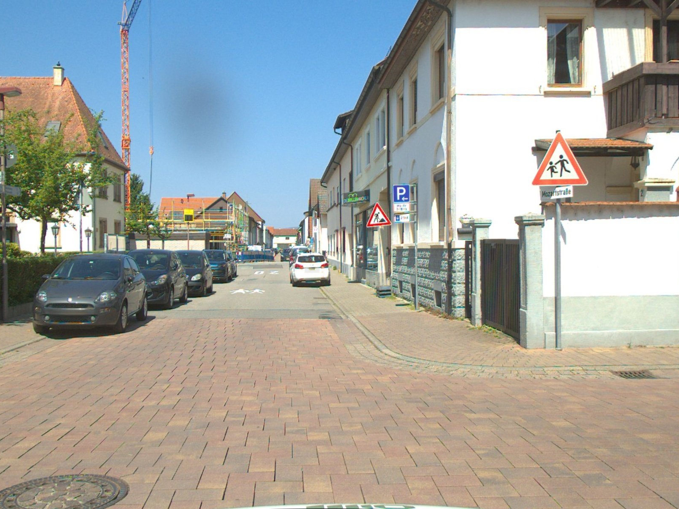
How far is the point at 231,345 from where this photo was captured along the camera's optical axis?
1144cm

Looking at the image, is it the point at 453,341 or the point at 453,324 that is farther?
the point at 453,324

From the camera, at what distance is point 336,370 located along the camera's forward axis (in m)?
8.84

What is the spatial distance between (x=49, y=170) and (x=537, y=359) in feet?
46.7

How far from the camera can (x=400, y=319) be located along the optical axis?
15.3m

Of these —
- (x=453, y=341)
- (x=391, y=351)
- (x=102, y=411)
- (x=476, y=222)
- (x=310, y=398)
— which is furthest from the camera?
(x=476, y=222)

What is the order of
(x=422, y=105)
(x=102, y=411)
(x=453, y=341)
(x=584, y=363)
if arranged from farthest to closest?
(x=422, y=105) → (x=453, y=341) → (x=584, y=363) → (x=102, y=411)

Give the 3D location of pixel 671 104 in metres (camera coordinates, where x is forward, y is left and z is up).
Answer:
(13.04, -6.24, 2.69)

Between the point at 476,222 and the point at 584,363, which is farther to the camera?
the point at 476,222

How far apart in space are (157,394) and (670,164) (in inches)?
414

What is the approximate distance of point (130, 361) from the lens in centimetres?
979

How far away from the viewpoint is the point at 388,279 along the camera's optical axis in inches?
910

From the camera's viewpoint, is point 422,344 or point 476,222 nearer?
point 422,344

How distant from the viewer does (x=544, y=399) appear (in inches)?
275

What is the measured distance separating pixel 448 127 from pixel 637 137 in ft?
12.4

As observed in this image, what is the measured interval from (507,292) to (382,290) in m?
10.5

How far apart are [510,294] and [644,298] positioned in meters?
2.04

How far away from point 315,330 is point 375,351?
128 inches

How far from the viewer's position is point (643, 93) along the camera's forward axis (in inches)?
519

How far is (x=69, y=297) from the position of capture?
41.0 ft

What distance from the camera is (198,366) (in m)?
9.10

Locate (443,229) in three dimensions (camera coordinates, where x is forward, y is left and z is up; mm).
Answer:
(16183, -2452, 559)

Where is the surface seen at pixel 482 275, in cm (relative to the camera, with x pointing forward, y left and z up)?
(1285, -266, -38)
